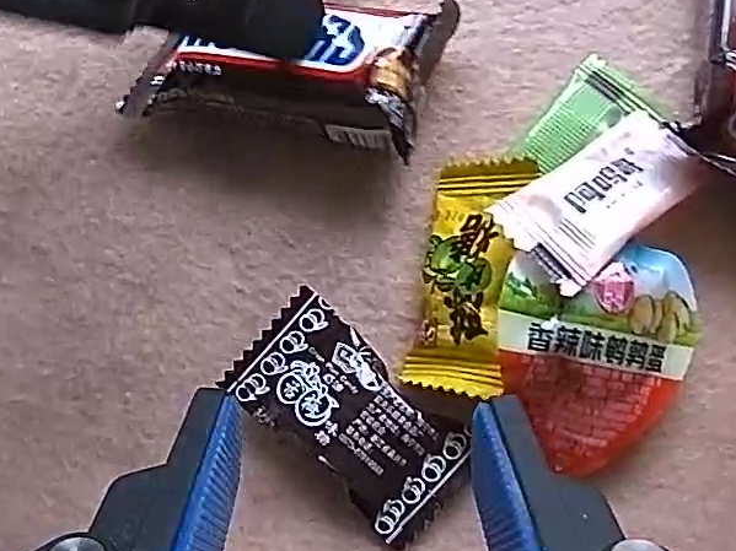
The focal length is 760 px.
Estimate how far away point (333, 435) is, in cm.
14.7
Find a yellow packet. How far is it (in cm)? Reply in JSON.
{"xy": [462, 282], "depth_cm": 14.3}
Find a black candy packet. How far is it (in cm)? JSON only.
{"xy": [345, 417], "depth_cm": 14.8}
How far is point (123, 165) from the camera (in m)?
0.182
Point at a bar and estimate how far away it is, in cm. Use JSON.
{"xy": [333, 61], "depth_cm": 15.4}
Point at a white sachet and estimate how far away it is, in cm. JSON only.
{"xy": [603, 190], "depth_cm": 13.9}
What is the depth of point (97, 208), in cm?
18.1
